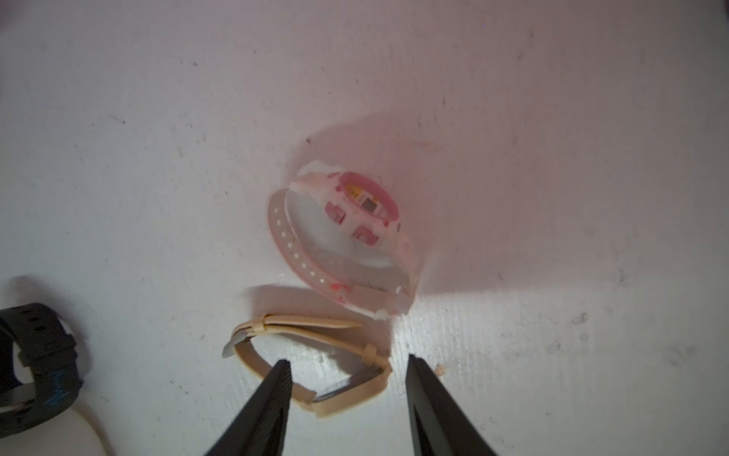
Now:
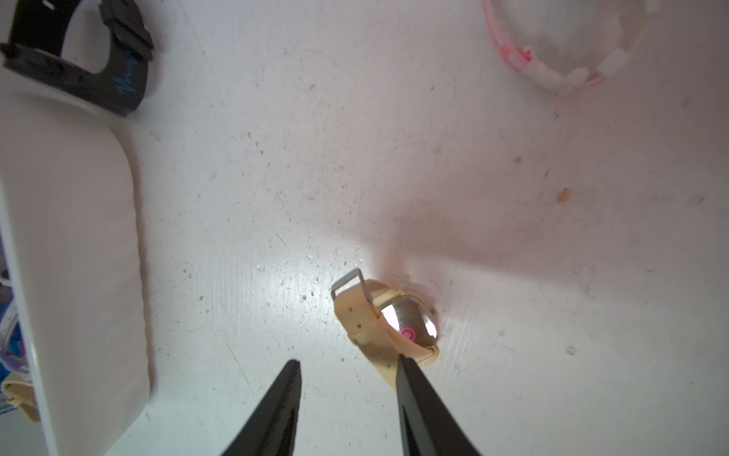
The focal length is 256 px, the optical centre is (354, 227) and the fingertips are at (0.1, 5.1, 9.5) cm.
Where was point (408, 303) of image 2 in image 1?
out of view
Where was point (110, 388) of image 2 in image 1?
out of view
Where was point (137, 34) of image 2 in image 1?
[55, 351]
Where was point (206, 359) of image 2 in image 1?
out of view
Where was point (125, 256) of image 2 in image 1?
out of view
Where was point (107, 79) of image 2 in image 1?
[42, 405]
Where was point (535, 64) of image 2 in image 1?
[349, 305]
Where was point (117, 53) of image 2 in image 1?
[41, 381]
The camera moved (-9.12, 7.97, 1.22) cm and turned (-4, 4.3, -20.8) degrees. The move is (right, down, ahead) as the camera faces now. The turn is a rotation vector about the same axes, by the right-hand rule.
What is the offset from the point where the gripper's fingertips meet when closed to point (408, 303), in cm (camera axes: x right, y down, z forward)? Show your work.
In image 1: out of view, so can't triangulate
Depth by eye ≈ 13.7 cm
Right of the camera ≈ 2.9 cm
Down from the camera ≈ 3.8 cm
From the fingertips = (right, down, depth) − fingertips = (2.9, 3.8, 13.7) − (0.1, 5.1, 9.5) = (2.8, -1.3, 4.2) cm
Is that point where the fingertips would close? no
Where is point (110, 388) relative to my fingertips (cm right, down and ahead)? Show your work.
In image 1: out of view, so can't triangulate
Depth by eye ≈ 16.9 cm
Right of the camera ≈ -16.2 cm
Down from the camera ≈ 10.0 cm
From the fingertips = (right, down, depth) − fingertips = (-16.2, 10.0, 16.9) − (0.1, 5.1, 9.5) = (-16.3, 4.9, 7.4) cm
Is that point where the fingertips would close? no
